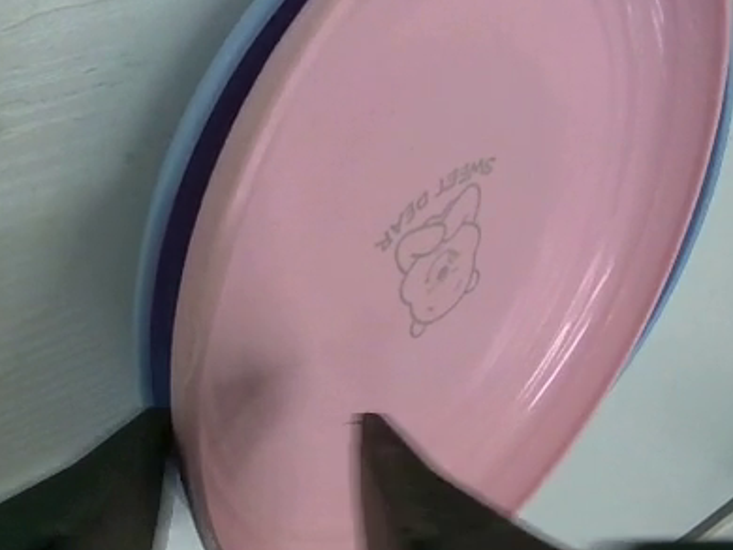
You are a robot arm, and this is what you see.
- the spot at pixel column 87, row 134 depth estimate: 0.146 m.
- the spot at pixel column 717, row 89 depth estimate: 0.230 m.
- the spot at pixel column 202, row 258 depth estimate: 0.128 m.
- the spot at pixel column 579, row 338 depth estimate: 0.255 m.
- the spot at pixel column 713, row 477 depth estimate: 0.479 m.
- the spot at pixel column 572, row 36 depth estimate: 0.203 m.
